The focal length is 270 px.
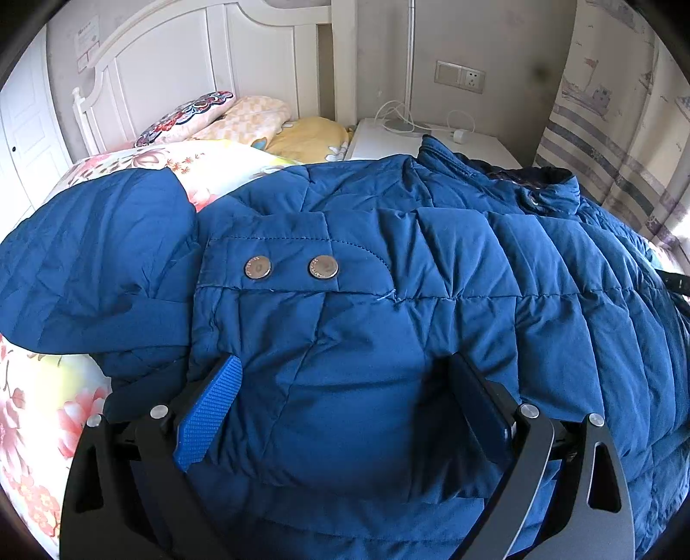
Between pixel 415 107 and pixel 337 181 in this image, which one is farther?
pixel 415 107

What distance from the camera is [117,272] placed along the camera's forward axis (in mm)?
110

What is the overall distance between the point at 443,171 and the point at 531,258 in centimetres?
12.4

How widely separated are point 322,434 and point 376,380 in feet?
0.098

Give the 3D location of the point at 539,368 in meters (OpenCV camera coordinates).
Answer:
(0.088, 0.039, 0.094)

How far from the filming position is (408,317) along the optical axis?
11.0cm

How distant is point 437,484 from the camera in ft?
0.253

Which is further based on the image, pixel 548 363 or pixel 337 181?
pixel 337 181

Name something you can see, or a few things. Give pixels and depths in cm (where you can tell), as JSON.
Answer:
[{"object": "sleeve", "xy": [98, 267]}, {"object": "blue puffer jacket", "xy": [388, 302], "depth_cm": 11.2}]

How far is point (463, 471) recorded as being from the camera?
0.255ft

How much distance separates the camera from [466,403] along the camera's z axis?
84 mm

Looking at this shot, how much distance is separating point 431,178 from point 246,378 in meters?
0.197

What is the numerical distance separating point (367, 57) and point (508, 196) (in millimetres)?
780

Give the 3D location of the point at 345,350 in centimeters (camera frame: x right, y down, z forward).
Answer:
(0.0, 2.5, 10.2)

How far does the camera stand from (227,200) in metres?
0.194

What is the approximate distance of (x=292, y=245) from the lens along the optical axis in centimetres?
12.7

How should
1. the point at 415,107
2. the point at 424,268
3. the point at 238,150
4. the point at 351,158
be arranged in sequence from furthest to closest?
1. the point at 415,107
2. the point at 351,158
3. the point at 238,150
4. the point at 424,268

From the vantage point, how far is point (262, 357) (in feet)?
0.338
